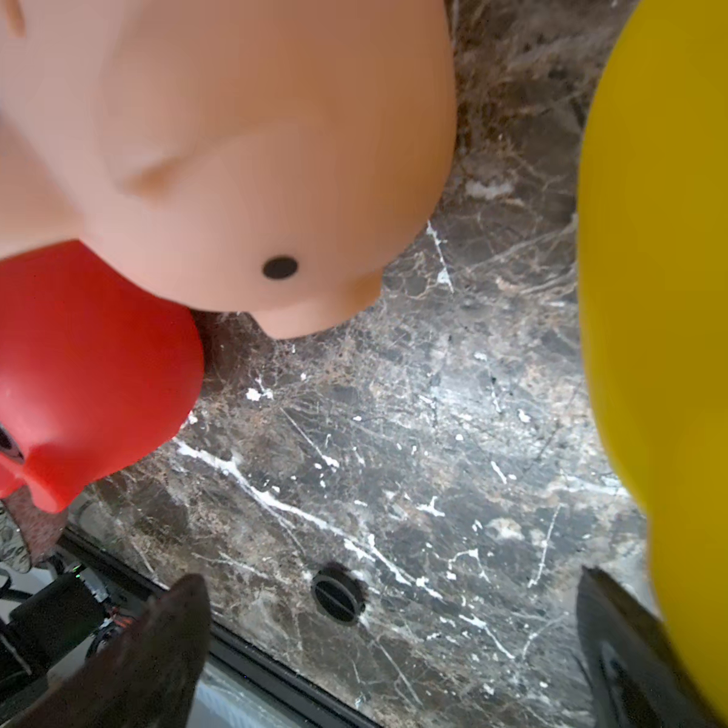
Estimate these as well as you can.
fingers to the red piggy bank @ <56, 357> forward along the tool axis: 7.2 cm.
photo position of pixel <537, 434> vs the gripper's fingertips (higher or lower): Higher.
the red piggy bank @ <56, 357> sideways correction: Left: 12.5 cm.
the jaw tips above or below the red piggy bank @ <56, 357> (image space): Below.
